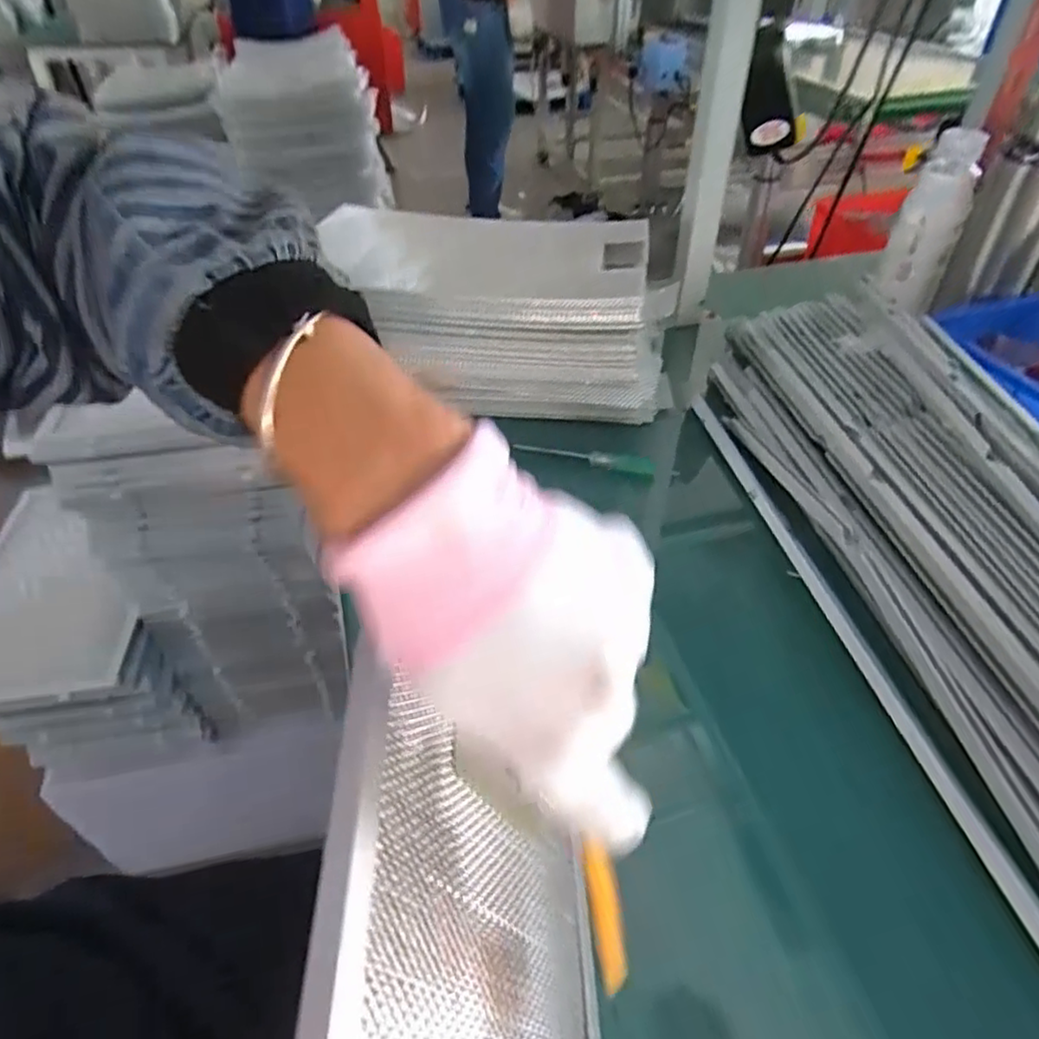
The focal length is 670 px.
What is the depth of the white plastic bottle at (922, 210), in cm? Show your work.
Endpoints: (972, 128), (894, 307)
True size ≈ 20.9 cm
Apparent size = √((972 − 894)² + (307 − 128)²) = 195 px
Distance = focal length × true size ÷ apparent size = 670 × 20.9 ÷ 195 = 71.8 cm
